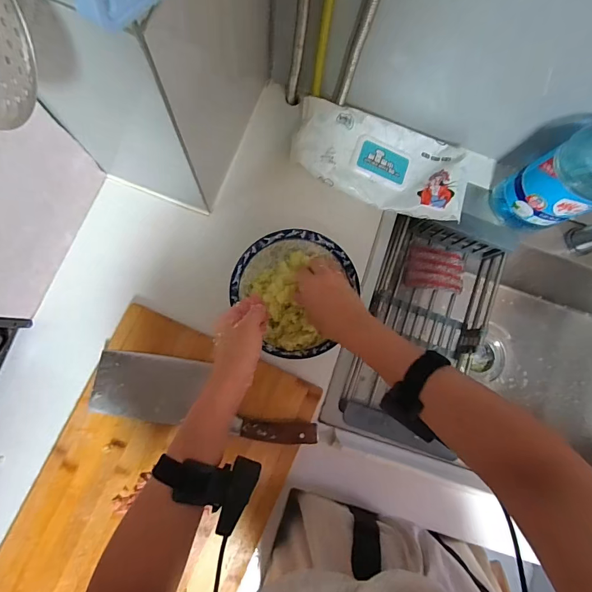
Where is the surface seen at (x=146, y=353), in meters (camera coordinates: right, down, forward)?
(-0.212, 0.081, 0.535)

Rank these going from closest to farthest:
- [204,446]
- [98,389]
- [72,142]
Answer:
1. [204,446]
2. [72,142]
3. [98,389]

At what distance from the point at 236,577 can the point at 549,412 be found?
2.294 feet

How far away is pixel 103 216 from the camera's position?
569 millimetres

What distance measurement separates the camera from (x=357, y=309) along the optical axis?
0.448 meters

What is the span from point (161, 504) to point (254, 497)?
0.223 m

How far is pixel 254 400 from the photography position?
544 millimetres

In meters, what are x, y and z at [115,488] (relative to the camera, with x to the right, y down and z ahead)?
(-0.252, 0.268, 0.528)

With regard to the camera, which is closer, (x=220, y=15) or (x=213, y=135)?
(x=220, y=15)

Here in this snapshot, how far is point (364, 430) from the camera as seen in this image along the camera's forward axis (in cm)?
56.3

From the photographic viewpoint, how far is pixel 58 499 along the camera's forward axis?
0.505 m

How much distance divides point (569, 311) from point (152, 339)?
2.778 ft

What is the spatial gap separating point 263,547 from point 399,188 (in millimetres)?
568

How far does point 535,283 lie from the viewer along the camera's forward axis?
2.755 ft

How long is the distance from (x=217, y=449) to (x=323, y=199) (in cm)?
41.0

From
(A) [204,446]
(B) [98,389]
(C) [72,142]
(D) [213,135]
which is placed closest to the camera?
(A) [204,446]

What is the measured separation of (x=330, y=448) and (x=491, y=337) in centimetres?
46.9

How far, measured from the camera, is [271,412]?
54.6cm

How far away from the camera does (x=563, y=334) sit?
0.819 m

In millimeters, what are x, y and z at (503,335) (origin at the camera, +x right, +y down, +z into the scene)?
(455, 86, 827)

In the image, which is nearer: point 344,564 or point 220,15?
point 344,564

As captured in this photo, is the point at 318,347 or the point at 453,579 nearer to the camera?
the point at 453,579

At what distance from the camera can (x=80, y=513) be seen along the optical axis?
20.33 inches
